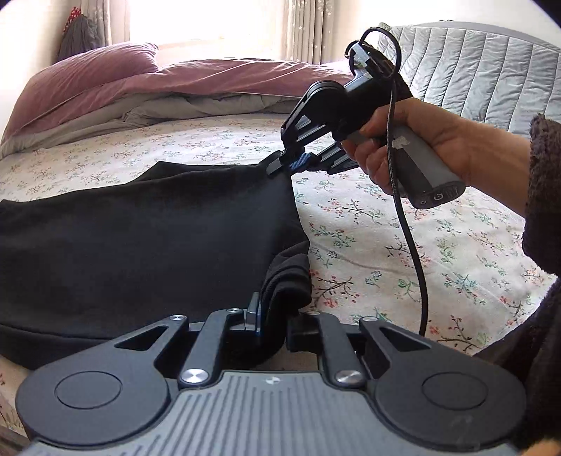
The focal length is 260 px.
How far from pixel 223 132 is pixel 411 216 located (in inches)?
17.81

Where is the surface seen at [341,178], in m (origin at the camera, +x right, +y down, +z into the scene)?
(0.102, -0.093, 0.380)

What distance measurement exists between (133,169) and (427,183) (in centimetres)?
42.7

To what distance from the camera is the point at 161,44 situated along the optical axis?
1791mm

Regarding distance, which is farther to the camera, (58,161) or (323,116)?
(58,161)

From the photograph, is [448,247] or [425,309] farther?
[448,247]

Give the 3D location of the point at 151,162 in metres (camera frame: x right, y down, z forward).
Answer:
(-0.217, -0.137, 0.413)

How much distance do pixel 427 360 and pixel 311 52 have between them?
2.697 m

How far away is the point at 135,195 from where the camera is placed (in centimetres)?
23.4

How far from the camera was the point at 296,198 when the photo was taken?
0.318m

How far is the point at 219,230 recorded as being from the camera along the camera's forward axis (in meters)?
0.209

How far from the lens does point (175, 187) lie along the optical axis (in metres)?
0.241

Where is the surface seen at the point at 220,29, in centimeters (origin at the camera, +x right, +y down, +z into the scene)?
(-51.8, -202.2, 186.9)

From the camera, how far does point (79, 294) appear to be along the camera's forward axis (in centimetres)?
15.2

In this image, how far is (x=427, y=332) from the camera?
171 mm

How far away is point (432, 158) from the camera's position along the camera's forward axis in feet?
0.540

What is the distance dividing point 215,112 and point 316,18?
212.9 centimetres

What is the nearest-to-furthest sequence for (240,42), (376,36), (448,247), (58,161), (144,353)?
(144,353), (448,247), (58,161), (376,36), (240,42)

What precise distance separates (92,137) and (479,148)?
0.831 m

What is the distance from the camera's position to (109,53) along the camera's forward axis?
1.908 feet

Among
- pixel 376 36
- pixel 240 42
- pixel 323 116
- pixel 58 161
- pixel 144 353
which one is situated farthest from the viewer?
pixel 240 42

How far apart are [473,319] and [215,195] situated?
27.4cm

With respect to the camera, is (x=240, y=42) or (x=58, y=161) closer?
(x=58, y=161)
